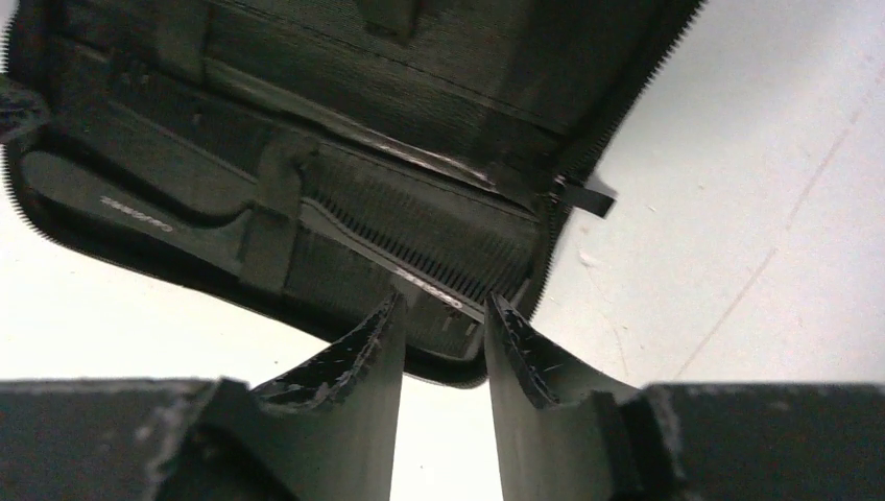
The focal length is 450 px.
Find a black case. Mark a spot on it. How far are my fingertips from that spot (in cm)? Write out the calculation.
Where the fingertips would meet: at (444, 304), depth ≈ 14.9 cm
Black case: at (305, 156), depth ≈ 16.8 cm
Ahead = object depth − fingertip depth = 16.8 − 14.9 = 1.9 cm
Right of the fingertips ≈ -5.2 cm
Down from the fingertips ≈ -5.3 cm
Total distance = √(ahead² + right² + down²) = √(1.9² + (-5.2)² + (-5.3)²) = 7.7 cm
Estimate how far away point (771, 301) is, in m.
0.182
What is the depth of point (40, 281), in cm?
22.0
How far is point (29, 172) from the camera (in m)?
0.183
